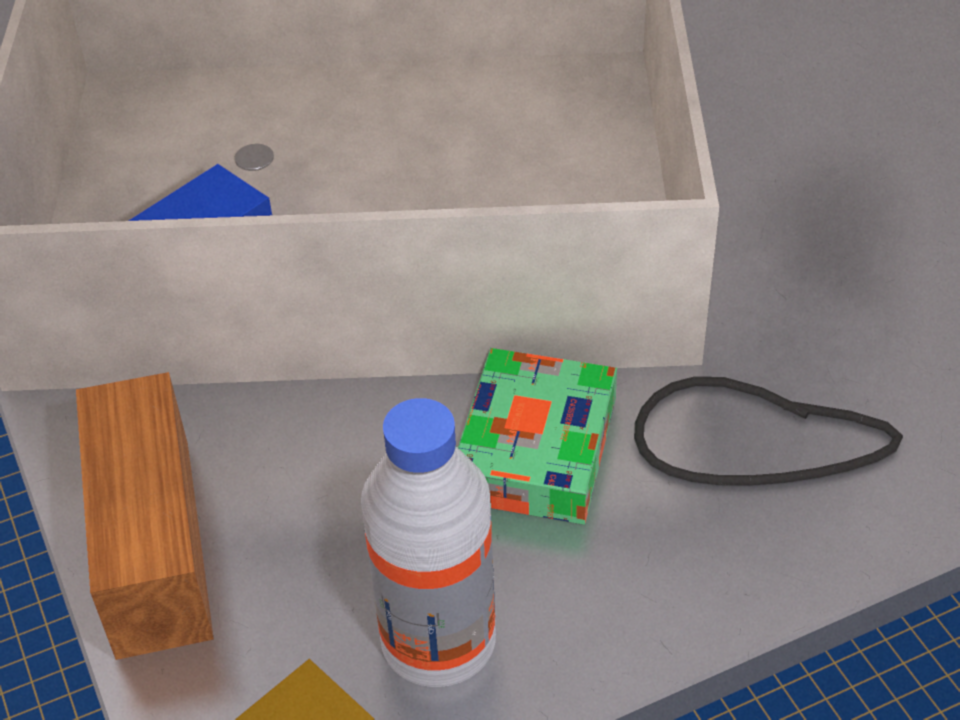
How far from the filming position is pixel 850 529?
0.808m

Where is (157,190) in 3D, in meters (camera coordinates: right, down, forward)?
(-0.207, -0.109, 1.001)

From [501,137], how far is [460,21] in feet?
0.316

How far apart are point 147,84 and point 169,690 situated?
18.99 inches

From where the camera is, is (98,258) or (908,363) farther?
(908,363)

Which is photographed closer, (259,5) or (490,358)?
(490,358)

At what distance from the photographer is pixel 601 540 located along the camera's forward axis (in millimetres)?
808

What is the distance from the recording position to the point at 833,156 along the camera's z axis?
1.008 m

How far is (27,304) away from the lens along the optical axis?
0.841m

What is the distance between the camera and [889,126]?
1027 mm

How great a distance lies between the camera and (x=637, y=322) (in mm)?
862

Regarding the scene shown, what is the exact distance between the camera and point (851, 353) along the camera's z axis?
89.1 cm

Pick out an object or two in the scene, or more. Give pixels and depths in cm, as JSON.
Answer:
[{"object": "box", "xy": [540, 432], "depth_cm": 82.2}, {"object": "block", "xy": [141, 517], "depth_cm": 75.4}]

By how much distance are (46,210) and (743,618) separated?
500mm

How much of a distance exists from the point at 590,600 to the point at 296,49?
482mm

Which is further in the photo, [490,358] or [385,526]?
[490,358]

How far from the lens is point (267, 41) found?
1072 millimetres

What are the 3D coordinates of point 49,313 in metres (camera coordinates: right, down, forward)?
(-0.234, -0.025, 0.846)
